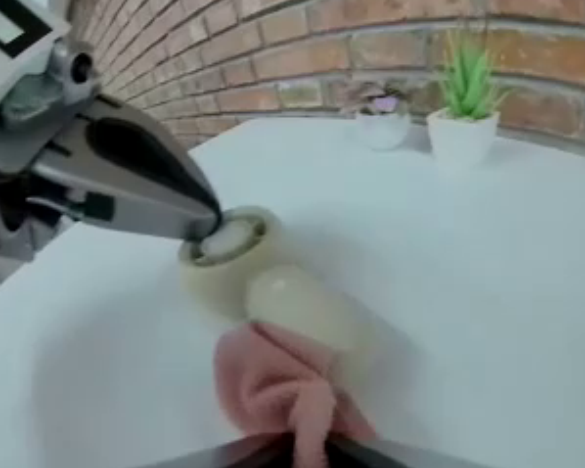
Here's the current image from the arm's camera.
1. Check: the point at [439, 136] nearer than 14 centimetres to camera? Answer yes or no.
No.
2. How far are the point at [269, 392] and the fan at [276, 288] from each other? [centimetres] No need to be exact. Spell it out.
Five centimetres.
3. Find the depth of the pink cloth at [282, 378]. [centimetres] No need to be exact. Spell it out.
Eleven centimetres.
4. Compared with the point at [83, 257], is the point at [269, 392] farther from the camera? Answer yes or no.
No.
5. what is distance of the fan at [276, 288] to the camera
[centimetres] No need to be exact. Spell it out.
Fourteen centimetres.
